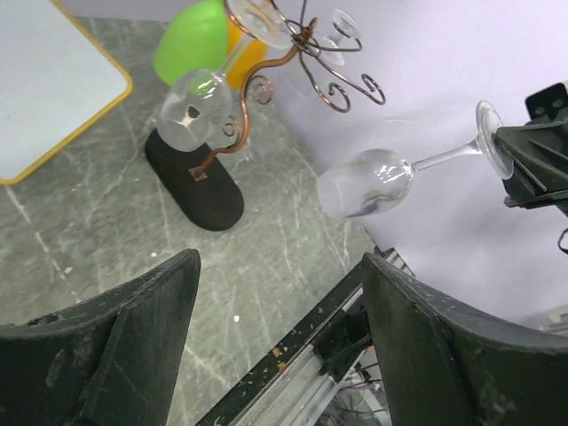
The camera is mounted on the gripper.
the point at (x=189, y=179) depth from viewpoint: 59.3 cm
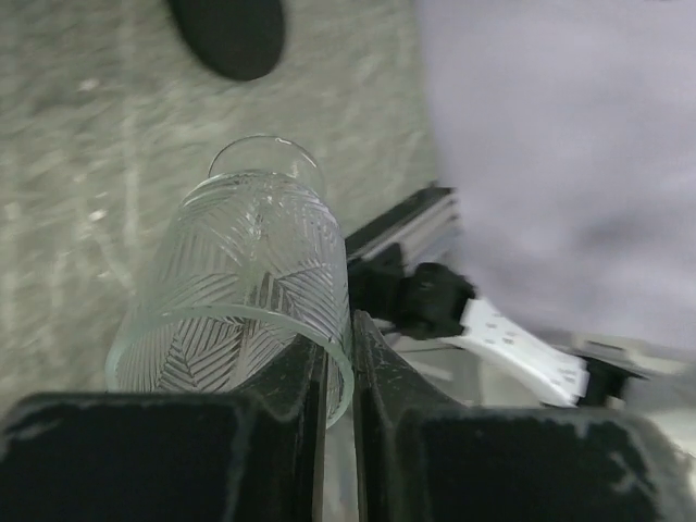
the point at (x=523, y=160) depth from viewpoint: 65.5 cm
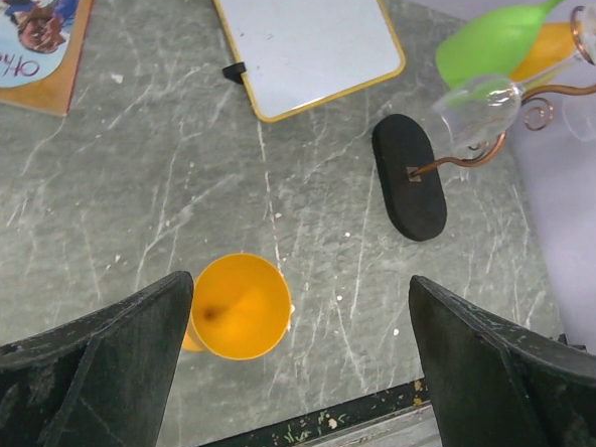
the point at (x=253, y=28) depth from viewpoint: 53.8 cm
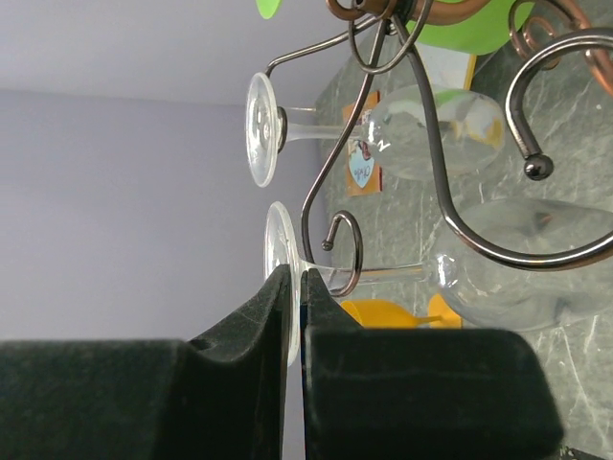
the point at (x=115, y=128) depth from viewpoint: 86.0 cm
